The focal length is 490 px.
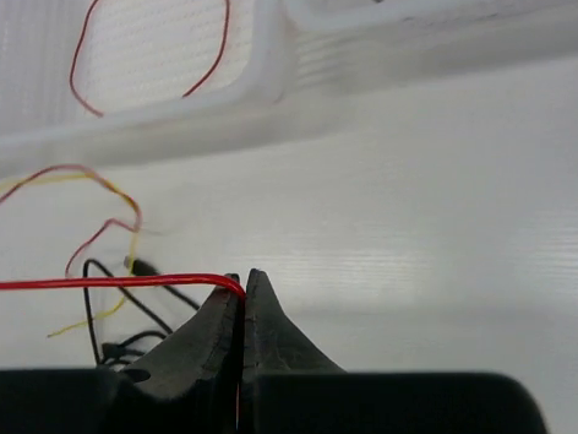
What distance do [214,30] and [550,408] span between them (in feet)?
1.364

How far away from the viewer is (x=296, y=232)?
0.408 meters

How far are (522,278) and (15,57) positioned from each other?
0.537m

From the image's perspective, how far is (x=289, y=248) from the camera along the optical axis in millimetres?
408

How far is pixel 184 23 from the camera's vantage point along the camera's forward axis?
1.584 ft

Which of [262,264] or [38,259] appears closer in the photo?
[262,264]

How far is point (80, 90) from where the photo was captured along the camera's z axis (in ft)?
1.760

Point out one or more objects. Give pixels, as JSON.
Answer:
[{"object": "red wire", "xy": [53, 283]}]

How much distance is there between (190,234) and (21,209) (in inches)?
9.92

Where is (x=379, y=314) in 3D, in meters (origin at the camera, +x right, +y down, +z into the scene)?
(0.068, 0.074, 0.371)

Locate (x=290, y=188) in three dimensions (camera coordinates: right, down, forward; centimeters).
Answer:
(0.1, -2.4, 41.5)

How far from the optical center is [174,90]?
478 mm

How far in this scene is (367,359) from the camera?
1.212 feet

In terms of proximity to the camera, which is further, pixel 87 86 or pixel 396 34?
pixel 87 86

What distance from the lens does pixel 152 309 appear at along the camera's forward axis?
46.0 cm

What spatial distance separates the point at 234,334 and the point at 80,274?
1.519 feet

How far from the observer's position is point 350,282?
383 mm

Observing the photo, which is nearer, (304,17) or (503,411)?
(503,411)
